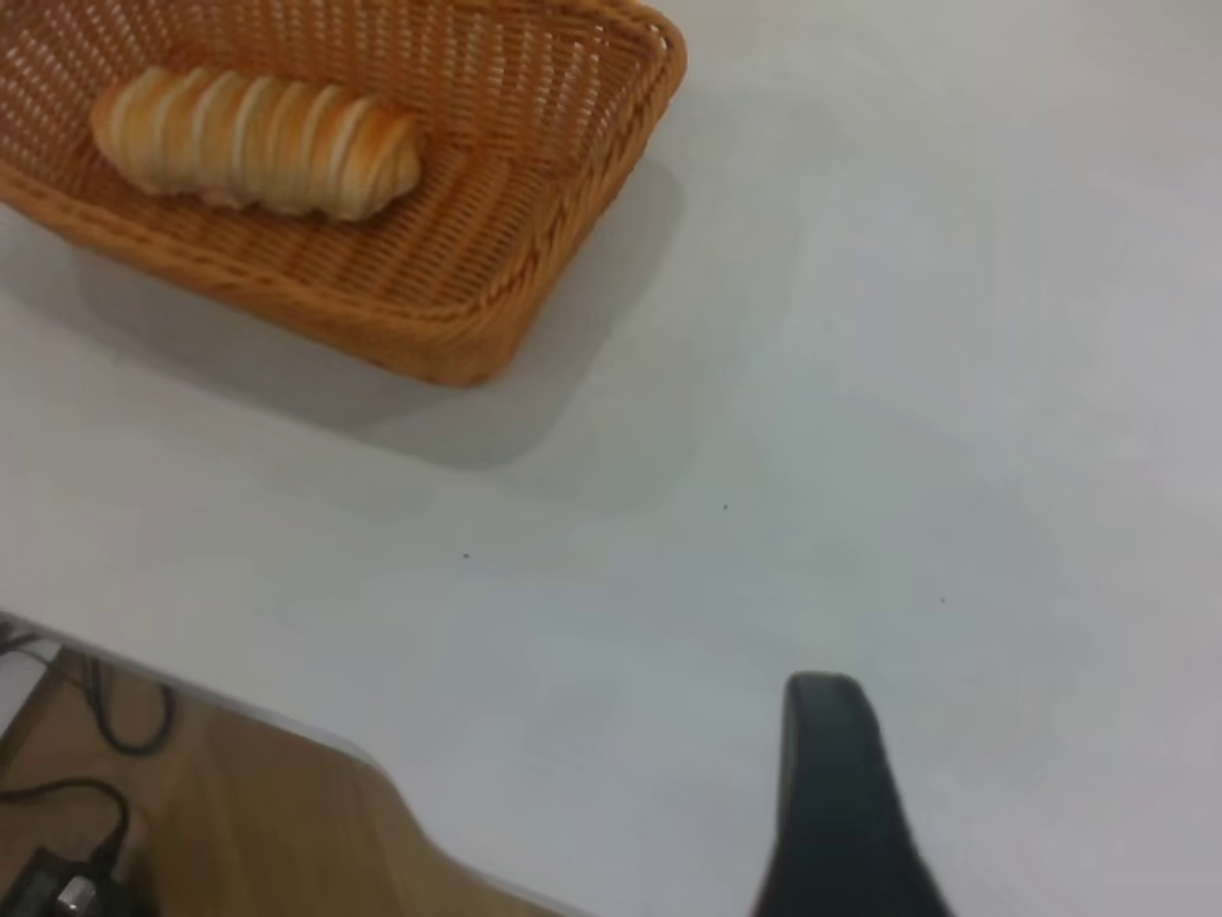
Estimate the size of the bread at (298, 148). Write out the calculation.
True size ≈ 14.3 cm
Edges: (93, 119), (418, 165)
Size in pixels = √((418 - 93)² + (165 - 119)²) = 328 px
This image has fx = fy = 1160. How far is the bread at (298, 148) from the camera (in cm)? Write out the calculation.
Depth = focal length · true size / size in pixels = 1160 · 14.3 / 328 = 50.6 cm
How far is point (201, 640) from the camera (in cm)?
45.3
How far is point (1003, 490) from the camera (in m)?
0.489
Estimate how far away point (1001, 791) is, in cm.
42.5
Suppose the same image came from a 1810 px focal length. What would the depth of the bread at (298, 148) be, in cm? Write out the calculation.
Depth = focal length · true size / size in pixels = 1810 · 14.3 / 328 = 78.9 cm
